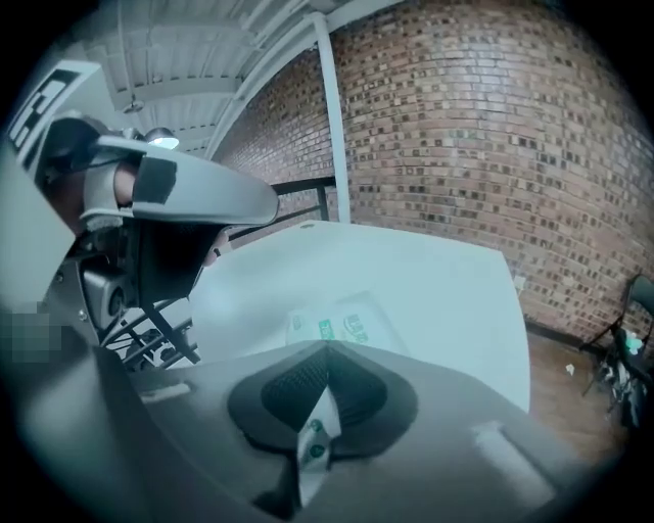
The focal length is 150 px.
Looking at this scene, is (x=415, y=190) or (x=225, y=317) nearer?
(x=225, y=317)

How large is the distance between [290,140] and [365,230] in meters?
1.543

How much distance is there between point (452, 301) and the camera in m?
0.206

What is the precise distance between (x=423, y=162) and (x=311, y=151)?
3.329 feet

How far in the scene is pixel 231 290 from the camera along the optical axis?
1.040ft

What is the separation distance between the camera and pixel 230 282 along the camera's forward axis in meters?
0.349

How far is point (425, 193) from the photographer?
87.2 centimetres

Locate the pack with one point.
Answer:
(343, 326)

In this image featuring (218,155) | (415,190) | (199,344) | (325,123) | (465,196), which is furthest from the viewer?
(218,155)

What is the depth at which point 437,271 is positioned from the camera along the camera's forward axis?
0.280 m

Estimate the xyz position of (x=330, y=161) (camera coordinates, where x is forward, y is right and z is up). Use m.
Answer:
(1.227, 0.016, 0.891)

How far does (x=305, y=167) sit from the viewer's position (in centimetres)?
143.2

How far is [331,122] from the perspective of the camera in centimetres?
87.2

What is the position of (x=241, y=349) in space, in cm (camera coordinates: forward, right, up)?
(18.5, -12.3, -12.4)

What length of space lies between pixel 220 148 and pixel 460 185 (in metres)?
4.325

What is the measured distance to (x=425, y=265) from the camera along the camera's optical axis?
305 millimetres

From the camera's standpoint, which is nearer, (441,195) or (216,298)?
(216,298)

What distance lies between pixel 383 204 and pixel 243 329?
1.186 m
